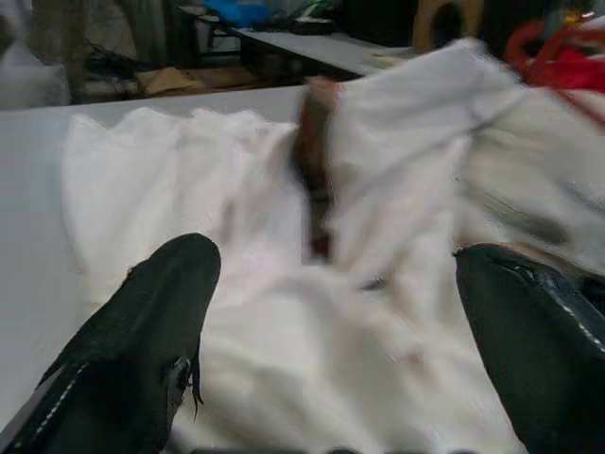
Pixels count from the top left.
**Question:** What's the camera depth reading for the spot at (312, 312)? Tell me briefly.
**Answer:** 15.6 cm or so.

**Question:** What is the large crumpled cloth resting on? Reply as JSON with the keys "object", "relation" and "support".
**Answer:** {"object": "crumpled cloth", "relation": "on", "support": "table"}

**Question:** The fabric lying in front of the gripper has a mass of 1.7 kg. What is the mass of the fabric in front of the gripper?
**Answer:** 1.7 kg

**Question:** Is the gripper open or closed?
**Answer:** It is open.

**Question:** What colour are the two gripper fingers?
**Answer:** The gripper fingers are black.

